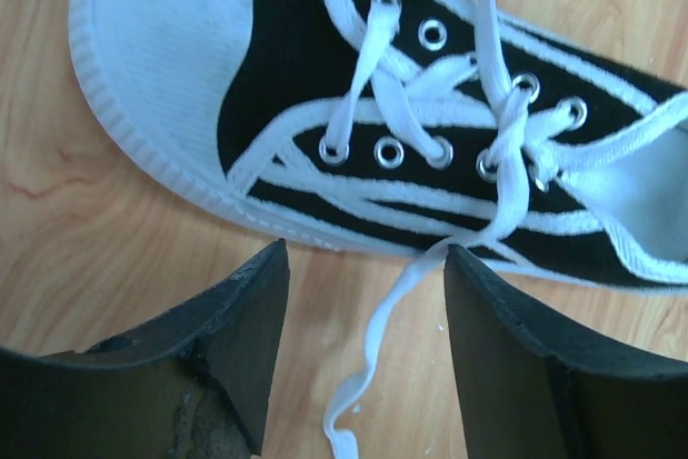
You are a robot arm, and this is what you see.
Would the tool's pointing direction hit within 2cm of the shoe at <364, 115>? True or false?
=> False
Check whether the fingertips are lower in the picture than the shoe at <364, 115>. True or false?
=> True
